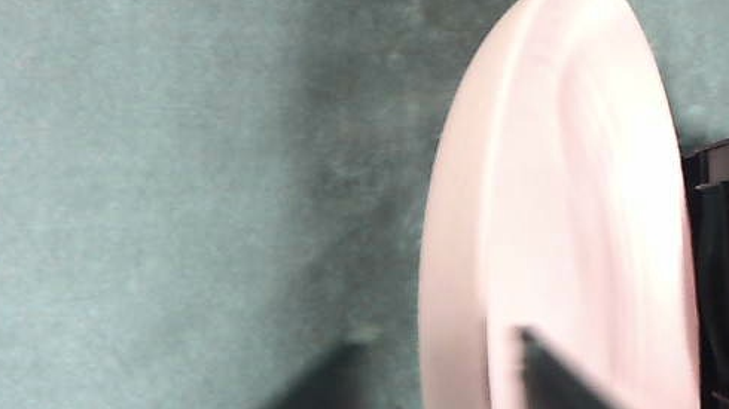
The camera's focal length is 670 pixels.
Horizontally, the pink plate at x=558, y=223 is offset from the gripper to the right.
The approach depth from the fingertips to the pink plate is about 0.093 m.
